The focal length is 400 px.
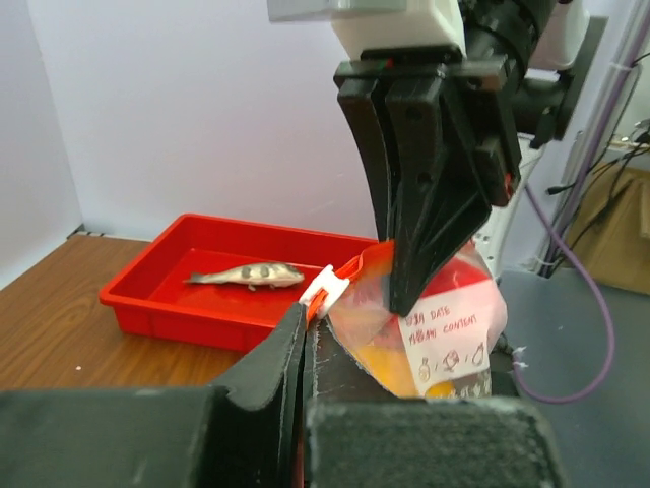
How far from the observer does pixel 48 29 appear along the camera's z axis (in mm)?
712

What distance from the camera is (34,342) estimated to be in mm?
573

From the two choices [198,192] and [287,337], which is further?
[198,192]

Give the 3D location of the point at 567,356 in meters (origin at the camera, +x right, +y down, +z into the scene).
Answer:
(0.384, 0.178, 0.639)

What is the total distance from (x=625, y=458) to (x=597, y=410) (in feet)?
0.230

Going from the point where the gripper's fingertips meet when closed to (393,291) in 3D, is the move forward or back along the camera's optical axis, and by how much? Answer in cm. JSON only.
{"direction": "forward", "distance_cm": 6.6}

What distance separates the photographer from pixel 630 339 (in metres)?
0.690

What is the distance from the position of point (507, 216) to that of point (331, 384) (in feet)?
1.524

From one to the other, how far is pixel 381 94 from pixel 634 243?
2.706ft

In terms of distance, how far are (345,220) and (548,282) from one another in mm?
448

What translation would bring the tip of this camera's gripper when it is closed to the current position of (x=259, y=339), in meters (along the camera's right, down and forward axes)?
(-0.094, 0.106, 0.413)

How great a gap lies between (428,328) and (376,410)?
0.212 m

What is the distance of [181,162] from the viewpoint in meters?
0.820

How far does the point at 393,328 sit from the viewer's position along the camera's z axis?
22.6 cm

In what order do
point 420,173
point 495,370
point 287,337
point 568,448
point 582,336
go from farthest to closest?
point 582,336
point 495,370
point 568,448
point 420,173
point 287,337

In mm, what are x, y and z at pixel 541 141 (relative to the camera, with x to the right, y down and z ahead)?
(236, -118, 440)

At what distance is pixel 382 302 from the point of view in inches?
8.50

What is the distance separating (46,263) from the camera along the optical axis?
746mm

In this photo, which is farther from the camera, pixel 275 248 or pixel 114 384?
pixel 275 248

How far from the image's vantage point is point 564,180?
2.519 ft

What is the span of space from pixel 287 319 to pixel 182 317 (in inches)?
18.84

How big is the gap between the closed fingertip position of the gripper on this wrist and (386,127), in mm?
95

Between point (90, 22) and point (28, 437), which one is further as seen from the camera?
point (90, 22)

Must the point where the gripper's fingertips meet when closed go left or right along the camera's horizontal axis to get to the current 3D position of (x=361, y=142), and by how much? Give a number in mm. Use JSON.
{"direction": "right", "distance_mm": 23}

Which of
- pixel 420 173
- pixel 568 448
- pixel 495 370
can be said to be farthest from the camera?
pixel 495 370

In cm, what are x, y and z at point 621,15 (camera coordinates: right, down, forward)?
(46.6, -37.3, 63.2)

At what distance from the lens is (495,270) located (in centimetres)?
51.9
